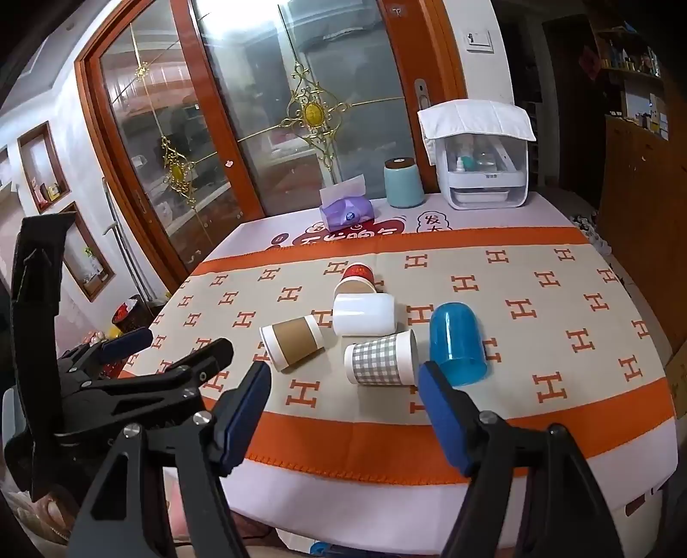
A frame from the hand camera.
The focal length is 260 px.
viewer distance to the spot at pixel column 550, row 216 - 52.7 centimetres.
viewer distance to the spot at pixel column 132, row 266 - 120.2 centimetres.
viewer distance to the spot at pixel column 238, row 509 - 22.8 centimetres.
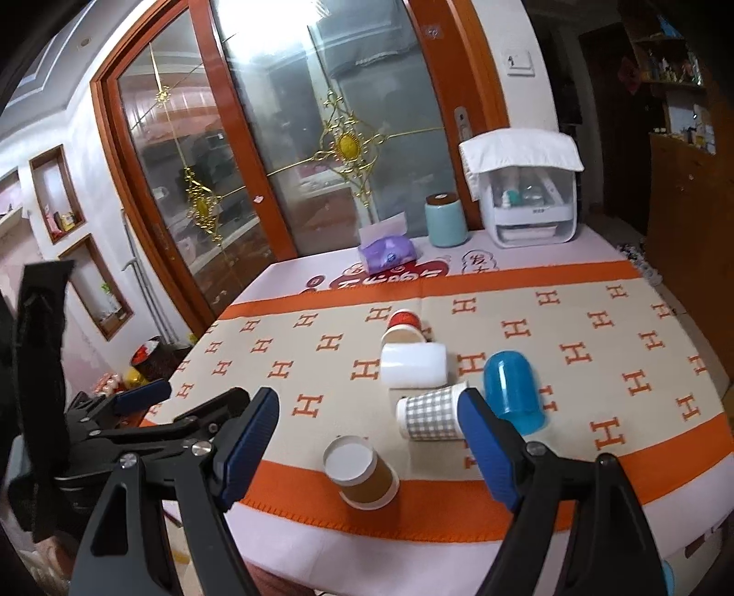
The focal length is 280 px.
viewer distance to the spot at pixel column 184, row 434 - 10.7 centimetres.
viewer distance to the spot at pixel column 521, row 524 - 4.9 centimetres.
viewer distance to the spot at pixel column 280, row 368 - 51.2 centimetres.
